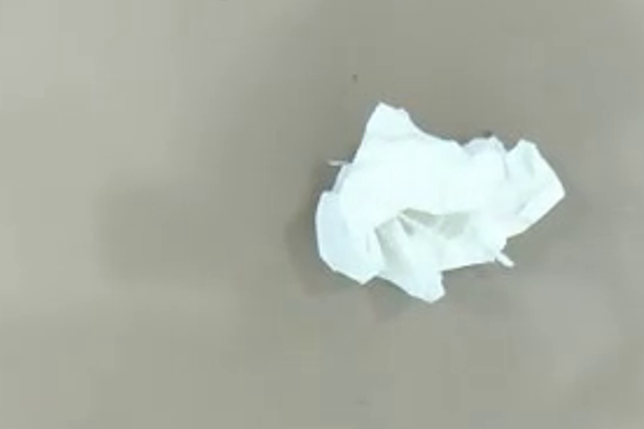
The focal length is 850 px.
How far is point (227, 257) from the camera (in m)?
0.260
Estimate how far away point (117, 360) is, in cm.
27.2
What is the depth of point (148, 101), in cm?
23.8
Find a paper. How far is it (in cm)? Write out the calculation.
Pixel: (437, 197)
Edge pixels: (332, 180), (521, 234)
Apparent span = √((521 − 332)² + (234 − 180)²) = 197 px
Actual span ≈ 5.9 cm
Depth = focal length × actual span ÷ apparent span = 850 × 5.9 ÷ 197 = 25.5 cm
